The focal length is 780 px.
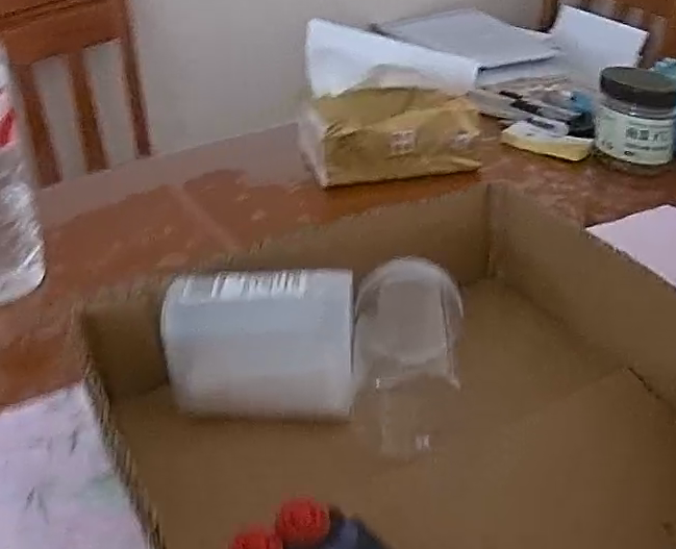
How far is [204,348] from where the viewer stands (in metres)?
0.332

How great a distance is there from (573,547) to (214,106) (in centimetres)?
121.1

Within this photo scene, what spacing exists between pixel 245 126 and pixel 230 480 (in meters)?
1.170

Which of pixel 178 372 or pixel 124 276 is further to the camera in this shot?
pixel 124 276

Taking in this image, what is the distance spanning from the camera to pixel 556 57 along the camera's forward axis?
1.314m

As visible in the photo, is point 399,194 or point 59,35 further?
point 59,35

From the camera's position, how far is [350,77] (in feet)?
1.935

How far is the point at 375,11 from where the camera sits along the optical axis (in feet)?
4.812

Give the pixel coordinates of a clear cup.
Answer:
(405, 355)

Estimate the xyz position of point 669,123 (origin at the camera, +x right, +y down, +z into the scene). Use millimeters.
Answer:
(279, -136, 607)

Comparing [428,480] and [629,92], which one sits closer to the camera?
[428,480]

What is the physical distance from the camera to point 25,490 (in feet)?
1.094

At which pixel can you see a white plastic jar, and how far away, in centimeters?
(260, 343), 33.3 centimeters

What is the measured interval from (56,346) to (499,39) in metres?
1.126

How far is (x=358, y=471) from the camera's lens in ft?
1.079

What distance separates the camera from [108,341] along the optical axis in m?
0.354

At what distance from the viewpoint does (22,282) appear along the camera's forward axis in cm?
48.7

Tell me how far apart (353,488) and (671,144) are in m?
0.462

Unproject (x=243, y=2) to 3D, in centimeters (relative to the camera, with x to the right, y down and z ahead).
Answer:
(-15.7, -49.0, 132.2)
